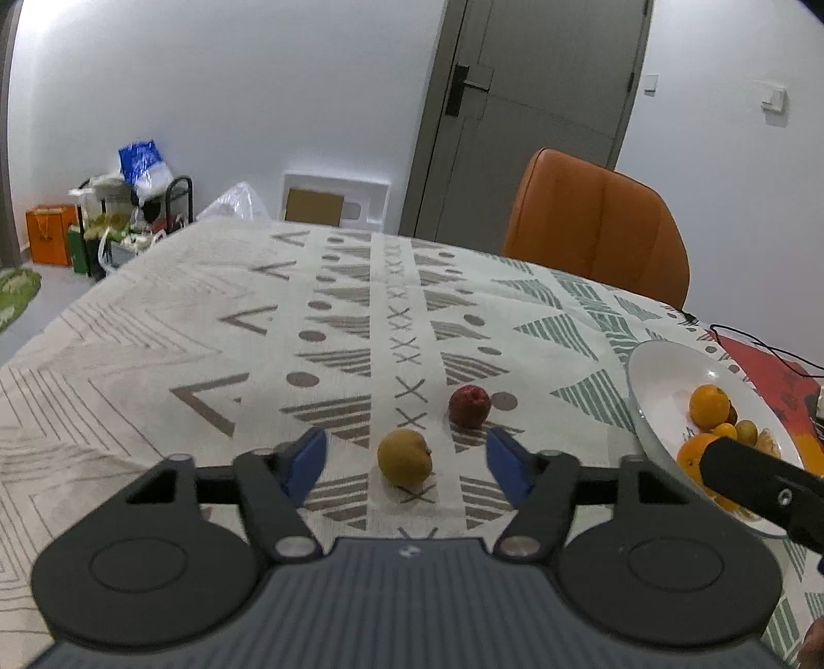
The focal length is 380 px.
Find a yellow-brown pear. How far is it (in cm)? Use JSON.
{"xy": [405, 457], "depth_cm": 17.4}
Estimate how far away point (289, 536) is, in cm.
6.2
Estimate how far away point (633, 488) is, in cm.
7.3
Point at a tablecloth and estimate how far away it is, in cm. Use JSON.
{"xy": [155, 330], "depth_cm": 23.1}
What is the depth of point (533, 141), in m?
1.420
